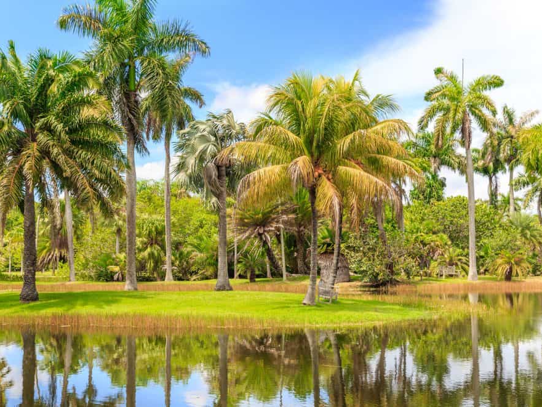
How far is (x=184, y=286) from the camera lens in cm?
3805

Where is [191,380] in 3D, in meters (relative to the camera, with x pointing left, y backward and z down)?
(1.81, -13.55, 4.02)

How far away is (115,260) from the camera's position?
155 ft

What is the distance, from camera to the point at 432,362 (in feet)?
49.3

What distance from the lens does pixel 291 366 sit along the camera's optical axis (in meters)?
14.8

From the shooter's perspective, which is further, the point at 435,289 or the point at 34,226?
the point at 435,289

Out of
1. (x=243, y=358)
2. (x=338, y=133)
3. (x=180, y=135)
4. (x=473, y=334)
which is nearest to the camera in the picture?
(x=243, y=358)

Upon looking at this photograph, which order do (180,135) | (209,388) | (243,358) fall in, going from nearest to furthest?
(209,388)
(243,358)
(180,135)

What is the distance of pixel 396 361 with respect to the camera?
15318mm

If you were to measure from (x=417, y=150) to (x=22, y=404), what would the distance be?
64.3 m

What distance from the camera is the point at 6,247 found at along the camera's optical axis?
69.0 meters

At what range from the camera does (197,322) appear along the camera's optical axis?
2234 cm

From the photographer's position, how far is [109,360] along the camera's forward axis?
16.0 m

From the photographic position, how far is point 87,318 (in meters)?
23.6

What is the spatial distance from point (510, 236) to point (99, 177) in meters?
35.1

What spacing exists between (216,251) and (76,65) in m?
19.9

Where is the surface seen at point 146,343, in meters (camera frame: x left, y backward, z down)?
(3.90, -18.63, 4.38)

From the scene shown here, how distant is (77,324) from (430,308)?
1532 centimetres

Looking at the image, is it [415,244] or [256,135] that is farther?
[415,244]

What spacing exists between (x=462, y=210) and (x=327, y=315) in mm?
34235

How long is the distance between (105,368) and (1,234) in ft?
62.0

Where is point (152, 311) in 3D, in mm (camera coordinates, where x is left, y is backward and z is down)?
(4793, -24072, 4349)
